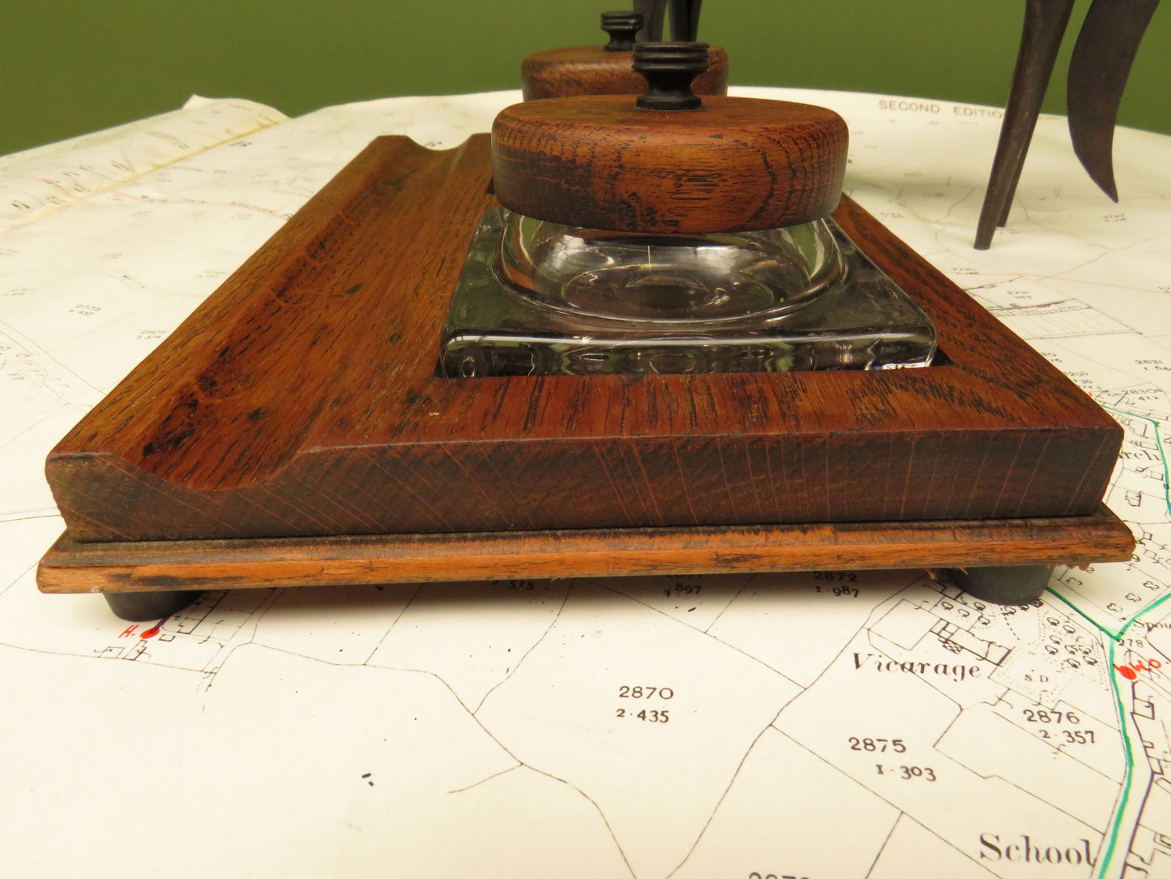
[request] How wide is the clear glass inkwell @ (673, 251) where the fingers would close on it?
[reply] 0.088 m
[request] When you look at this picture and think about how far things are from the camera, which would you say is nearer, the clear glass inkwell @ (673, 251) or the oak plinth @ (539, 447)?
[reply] The oak plinth
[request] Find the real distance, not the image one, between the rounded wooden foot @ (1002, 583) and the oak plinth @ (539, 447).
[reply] 0.093 m
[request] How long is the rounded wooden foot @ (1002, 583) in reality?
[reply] 0.019 m
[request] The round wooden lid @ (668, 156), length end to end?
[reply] 0.069 m
